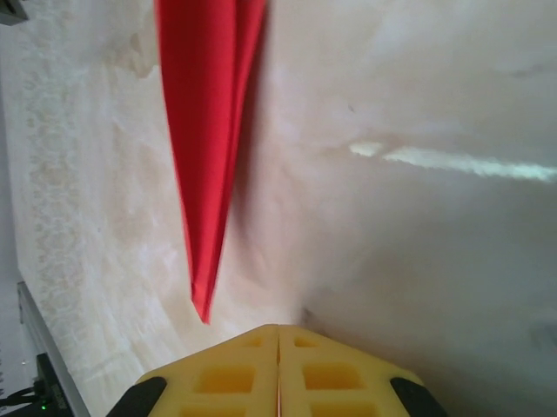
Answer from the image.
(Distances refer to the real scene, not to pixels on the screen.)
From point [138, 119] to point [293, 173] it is 4.0 inches.
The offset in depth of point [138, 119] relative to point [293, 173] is 2.6 inches.
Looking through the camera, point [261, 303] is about 4.1 inches away.
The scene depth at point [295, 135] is 3.5 inches.
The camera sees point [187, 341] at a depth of 5.7 inches.
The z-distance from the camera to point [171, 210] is 5.6 inches.
